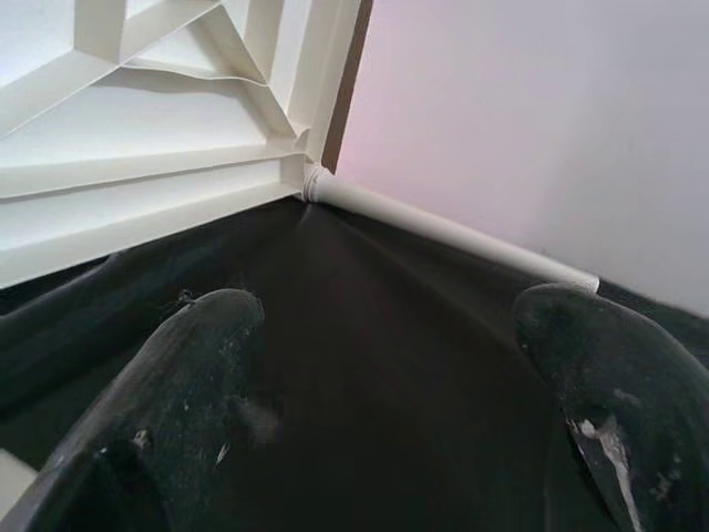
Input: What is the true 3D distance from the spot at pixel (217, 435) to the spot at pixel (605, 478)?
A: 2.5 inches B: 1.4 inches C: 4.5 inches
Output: A
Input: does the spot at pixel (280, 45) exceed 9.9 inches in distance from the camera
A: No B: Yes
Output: B
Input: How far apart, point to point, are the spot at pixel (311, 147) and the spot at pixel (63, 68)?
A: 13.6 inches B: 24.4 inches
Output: A
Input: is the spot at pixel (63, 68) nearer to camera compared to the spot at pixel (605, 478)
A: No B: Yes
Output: A
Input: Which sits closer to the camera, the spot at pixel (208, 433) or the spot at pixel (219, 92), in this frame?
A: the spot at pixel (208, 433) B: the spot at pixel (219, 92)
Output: A
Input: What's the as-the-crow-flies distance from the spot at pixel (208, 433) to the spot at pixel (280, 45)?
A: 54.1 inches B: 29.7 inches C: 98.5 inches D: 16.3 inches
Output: D
